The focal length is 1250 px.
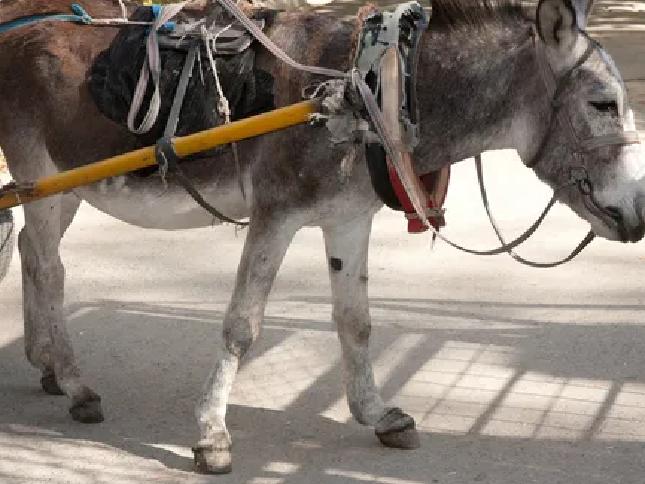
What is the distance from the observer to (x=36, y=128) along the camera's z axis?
218 inches

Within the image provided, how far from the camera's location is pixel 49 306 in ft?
19.0

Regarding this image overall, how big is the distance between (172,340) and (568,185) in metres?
2.76

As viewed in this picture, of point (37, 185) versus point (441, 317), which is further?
point (441, 317)

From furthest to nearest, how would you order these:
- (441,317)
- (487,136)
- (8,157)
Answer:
(441,317) → (8,157) → (487,136)

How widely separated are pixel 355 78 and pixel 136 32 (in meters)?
1.12

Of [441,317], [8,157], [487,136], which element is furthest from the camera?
[441,317]

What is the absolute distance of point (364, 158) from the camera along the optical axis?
191 inches

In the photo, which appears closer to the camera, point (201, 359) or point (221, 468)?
point (221, 468)

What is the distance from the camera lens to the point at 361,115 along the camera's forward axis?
4650 mm

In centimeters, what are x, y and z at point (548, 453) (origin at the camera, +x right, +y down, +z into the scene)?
(94, 87, 521)

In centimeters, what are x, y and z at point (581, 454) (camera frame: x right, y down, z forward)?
(107, 88, 518)

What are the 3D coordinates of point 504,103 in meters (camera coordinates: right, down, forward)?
(0.68, -0.52, 4.71)

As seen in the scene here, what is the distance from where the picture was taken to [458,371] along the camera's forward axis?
6.12m

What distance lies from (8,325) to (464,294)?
101 inches

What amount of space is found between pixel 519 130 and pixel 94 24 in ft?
6.41

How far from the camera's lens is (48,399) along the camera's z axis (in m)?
5.96

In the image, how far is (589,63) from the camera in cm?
453

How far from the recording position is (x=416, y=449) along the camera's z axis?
5.30 metres

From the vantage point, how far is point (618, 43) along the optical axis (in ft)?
46.4

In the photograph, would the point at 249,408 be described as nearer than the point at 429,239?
Yes

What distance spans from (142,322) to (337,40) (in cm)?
257

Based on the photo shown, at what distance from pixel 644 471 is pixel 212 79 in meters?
2.32
